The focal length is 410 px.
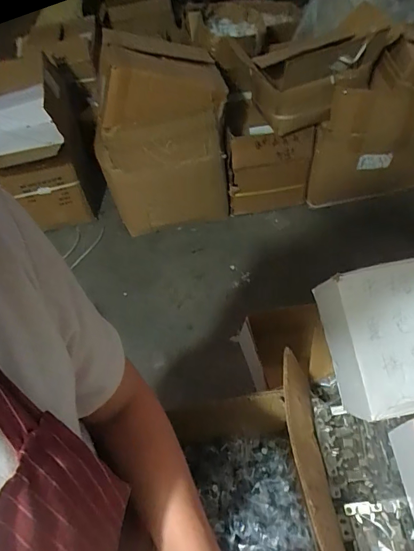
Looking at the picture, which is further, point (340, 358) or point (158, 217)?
point (158, 217)

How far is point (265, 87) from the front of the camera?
4.924ft

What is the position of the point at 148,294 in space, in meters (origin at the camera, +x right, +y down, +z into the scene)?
(-0.245, 0.081, 1.711)

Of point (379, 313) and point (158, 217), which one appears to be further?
point (158, 217)

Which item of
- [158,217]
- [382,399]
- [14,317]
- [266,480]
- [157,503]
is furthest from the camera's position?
[158,217]

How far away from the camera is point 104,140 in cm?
151.5

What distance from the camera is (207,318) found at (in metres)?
1.60

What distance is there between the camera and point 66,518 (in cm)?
26.1

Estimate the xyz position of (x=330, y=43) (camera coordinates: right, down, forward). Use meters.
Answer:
(0.367, -0.691, 1.227)

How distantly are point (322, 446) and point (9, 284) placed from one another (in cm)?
53.7

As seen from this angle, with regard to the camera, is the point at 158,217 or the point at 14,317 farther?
the point at 158,217

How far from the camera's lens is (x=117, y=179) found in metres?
1.64

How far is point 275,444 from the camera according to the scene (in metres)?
0.71

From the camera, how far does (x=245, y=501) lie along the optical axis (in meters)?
0.69

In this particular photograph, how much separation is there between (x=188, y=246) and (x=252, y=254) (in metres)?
0.28

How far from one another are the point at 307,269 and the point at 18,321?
64.76 inches

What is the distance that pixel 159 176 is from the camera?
5.167 feet

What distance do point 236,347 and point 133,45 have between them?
1.12 m

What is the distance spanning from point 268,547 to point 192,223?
1.28 m

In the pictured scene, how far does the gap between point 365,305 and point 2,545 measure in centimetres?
46.7

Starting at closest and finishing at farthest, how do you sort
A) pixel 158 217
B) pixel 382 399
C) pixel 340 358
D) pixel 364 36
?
pixel 382 399, pixel 340 358, pixel 364 36, pixel 158 217

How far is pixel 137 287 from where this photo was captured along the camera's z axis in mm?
1726

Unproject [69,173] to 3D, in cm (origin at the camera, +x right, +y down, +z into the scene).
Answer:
(-57.0, -42.2, 171.2)
